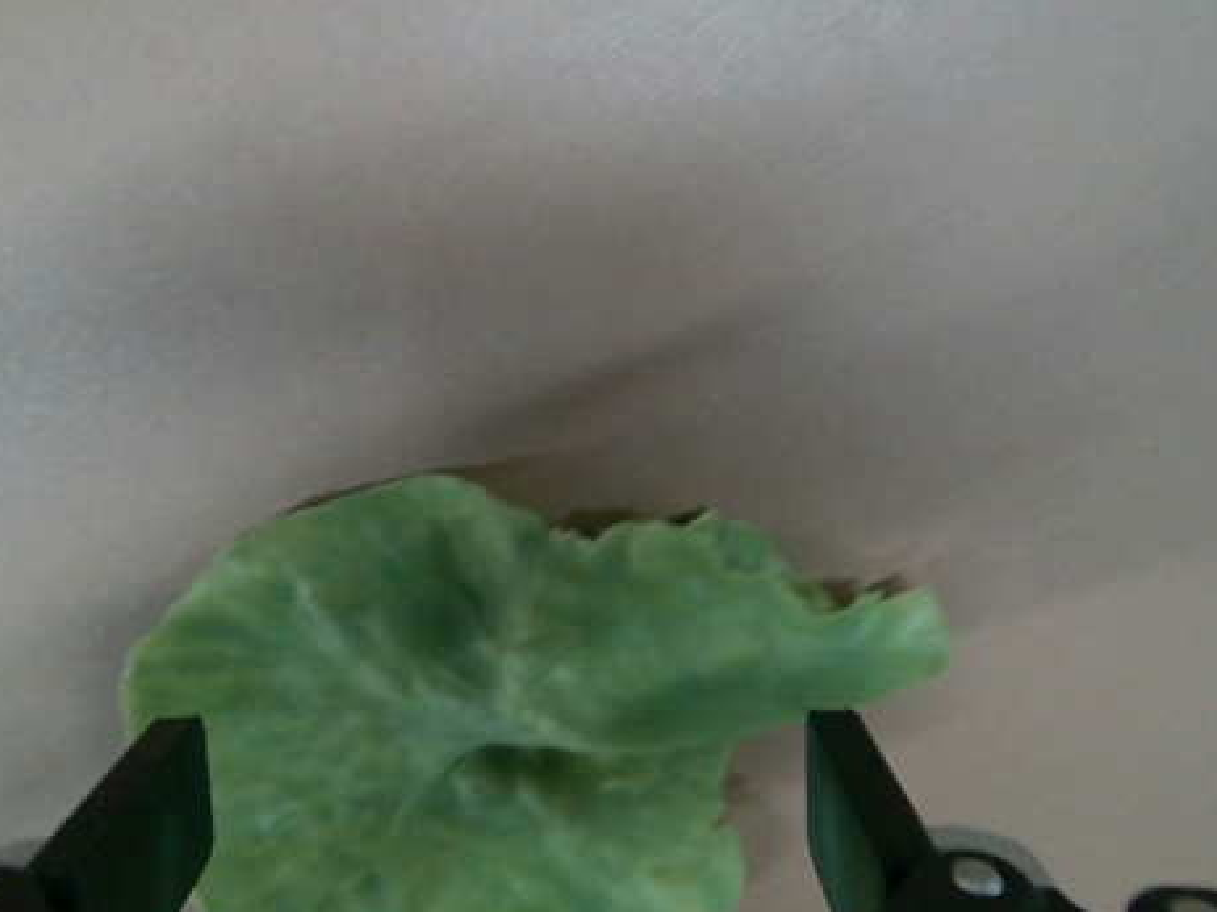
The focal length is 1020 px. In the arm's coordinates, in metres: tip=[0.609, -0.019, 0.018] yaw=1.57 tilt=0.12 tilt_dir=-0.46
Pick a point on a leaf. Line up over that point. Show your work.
Leaf: pixel (492, 737)
Where the gripper would land: (518, 679)
Error right in the picture ≈ -0.006 m
Error up in the picture ≈ -0.016 m
Picture right, in the arm's axes = (cos(yaw), sin(yaw)) = (cos(1.57), sin(1.57)) = (0.001, 1.000)
Picture up, in the arm's axes = (-sin(yaw), cos(yaw)) = (-1.000, 0.001)
Move = error right · picture right + error up · picture up = -0.006 · (0.001, 1.000) + (-0.016) · (-1.000, 0.001) = (0.016, -0.006) m
New position = tip + move = (0.609, -0.019) + (0.016, -0.006) = (0.625, -0.025) m
Length of the move = √(0.016² + (-0.006)²) = 0.017 m
Lined up to begin with (within 0.02 m)? 0.017 < 0.02, so yes
